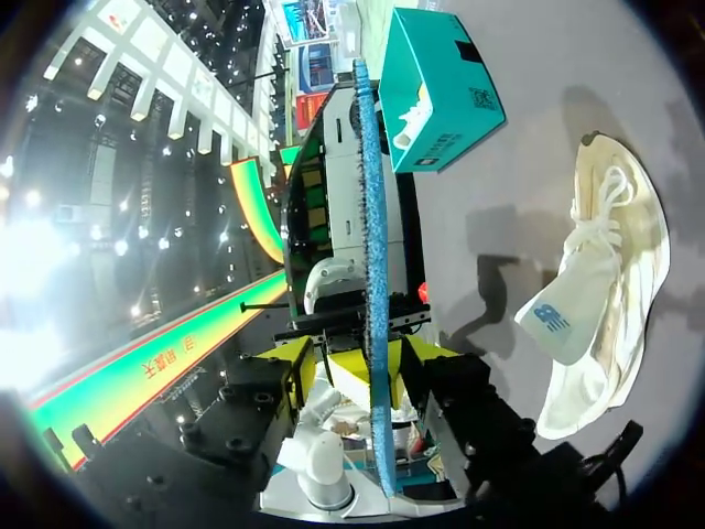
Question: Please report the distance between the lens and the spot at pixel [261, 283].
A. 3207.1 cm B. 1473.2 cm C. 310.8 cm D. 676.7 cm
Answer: D.

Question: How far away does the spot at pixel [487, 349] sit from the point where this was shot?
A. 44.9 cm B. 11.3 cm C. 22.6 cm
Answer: A.

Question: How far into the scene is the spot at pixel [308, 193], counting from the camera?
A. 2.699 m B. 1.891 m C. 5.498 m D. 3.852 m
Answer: A.

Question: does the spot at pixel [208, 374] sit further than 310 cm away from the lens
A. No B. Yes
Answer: B.

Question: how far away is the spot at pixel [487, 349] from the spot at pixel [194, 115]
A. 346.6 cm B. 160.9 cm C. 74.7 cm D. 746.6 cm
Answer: D.

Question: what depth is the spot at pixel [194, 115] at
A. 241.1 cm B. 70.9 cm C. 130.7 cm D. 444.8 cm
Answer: D.

